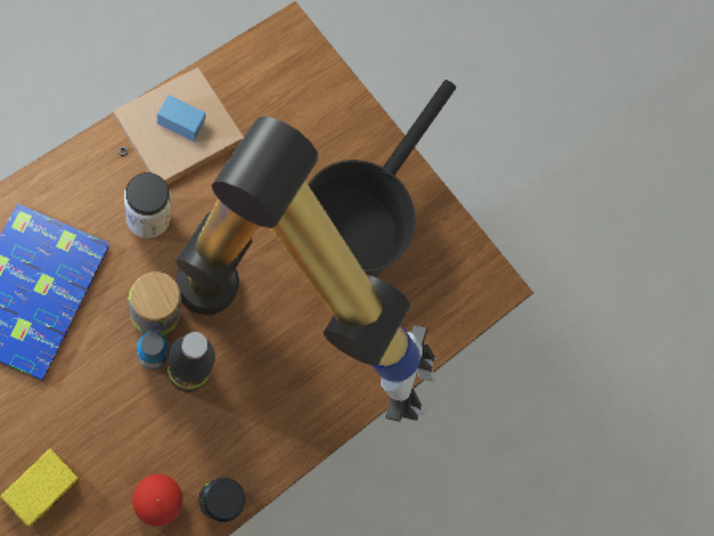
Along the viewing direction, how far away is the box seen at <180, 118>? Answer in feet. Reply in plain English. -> The box seen at <180, 118> sits about 4.2 ft away.
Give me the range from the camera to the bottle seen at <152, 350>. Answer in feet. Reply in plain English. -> The bottle seen at <152, 350> sits about 3.8 ft away.
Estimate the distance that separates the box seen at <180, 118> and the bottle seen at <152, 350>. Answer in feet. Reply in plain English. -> My estimate is 1.2 ft.
